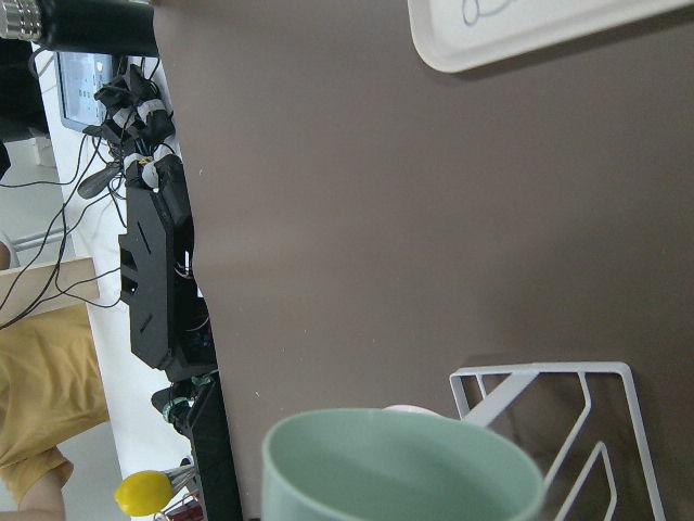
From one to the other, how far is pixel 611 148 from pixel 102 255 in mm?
1019

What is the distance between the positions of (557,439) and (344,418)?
0.255m

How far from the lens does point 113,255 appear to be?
1026mm

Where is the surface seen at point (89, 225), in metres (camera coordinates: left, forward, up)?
(0.553, 1.079, 0.082)

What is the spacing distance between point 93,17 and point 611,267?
66.4 centimetres

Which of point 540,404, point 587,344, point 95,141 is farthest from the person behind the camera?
point 95,141

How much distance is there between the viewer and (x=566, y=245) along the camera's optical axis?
337 millimetres

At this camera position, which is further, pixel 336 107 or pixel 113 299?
pixel 113 299

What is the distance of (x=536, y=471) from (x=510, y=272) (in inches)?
7.95

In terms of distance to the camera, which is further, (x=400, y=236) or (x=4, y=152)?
(x=4, y=152)

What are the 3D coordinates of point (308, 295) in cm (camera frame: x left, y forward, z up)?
(4.0, 51.5, -3.3)

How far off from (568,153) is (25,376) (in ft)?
4.311

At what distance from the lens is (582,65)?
0.308 m

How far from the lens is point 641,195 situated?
302 millimetres

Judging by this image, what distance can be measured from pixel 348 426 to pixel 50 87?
1164 millimetres

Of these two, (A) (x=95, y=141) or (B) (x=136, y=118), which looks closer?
(B) (x=136, y=118)

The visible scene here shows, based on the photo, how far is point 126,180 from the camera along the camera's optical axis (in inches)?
28.91

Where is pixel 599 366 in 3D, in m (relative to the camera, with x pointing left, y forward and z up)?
(-0.167, 0.334, -0.068)

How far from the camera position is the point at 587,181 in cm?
32.0

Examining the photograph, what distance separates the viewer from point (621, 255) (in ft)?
1.036

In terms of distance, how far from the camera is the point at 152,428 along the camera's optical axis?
105.1 centimetres

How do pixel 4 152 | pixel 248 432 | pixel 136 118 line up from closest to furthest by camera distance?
pixel 248 432 < pixel 136 118 < pixel 4 152

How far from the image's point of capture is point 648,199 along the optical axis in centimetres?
30.0
